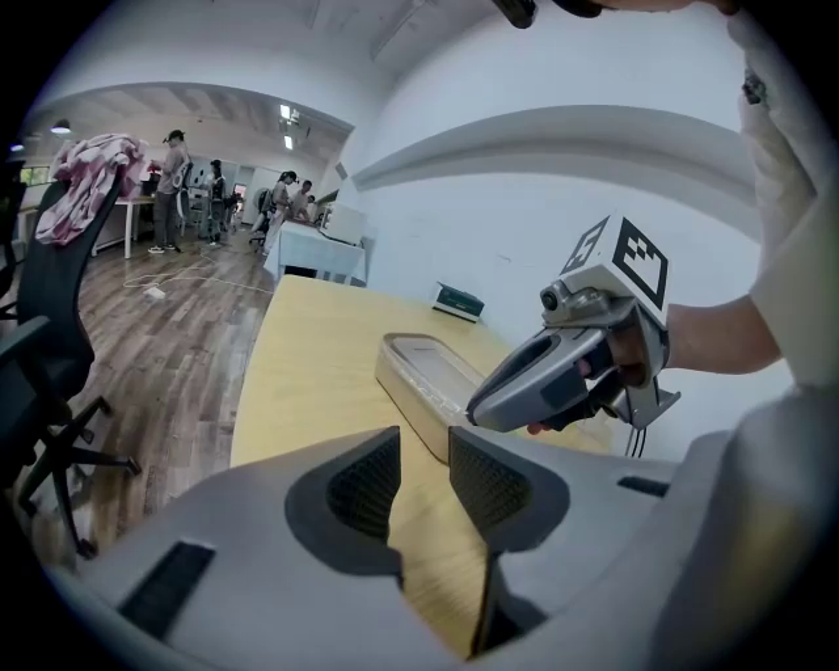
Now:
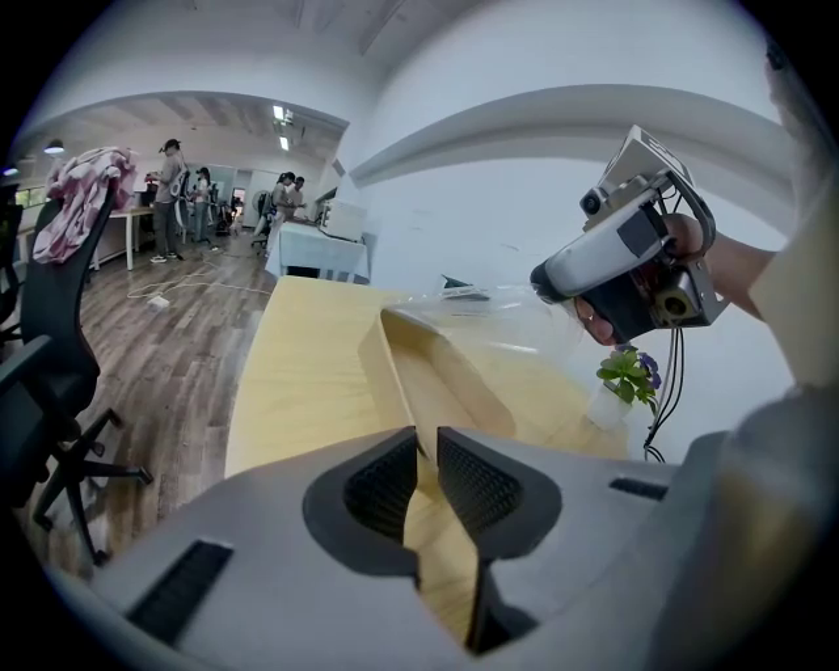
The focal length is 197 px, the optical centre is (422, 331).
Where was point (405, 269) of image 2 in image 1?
[402, 274]
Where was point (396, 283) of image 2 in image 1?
[392, 288]
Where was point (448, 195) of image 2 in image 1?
[447, 205]
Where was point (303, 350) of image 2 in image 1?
[306, 345]
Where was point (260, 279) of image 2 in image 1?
[256, 277]
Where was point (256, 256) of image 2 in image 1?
[253, 253]
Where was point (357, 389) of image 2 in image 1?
[355, 382]
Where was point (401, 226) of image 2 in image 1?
[400, 232]
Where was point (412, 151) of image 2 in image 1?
[414, 159]
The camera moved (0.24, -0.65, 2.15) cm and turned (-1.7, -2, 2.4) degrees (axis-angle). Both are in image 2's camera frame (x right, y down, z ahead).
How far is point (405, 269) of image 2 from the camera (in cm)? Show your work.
Match in image 1: (402, 274)
Lens distortion: small
With the camera's turn undone = (402, 274) rotated by (1.7, 2, -2.4) degrees = (406, 269)
Disparity in x = 406 - 405 = 1 px, too small to triangulate
Estimated depth: about 108.9 cm
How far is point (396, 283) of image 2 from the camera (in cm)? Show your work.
Match in image 1: (392, 288)
Lens distortion: small
With the camera's turn undone = (392, 288) rotated by (1.7, 2, -2.4) degrees = (397, 283)
Disparity in x = 397 - 396 = 1 px, too small to triangulate
Estimated depth: about 116.4 cm
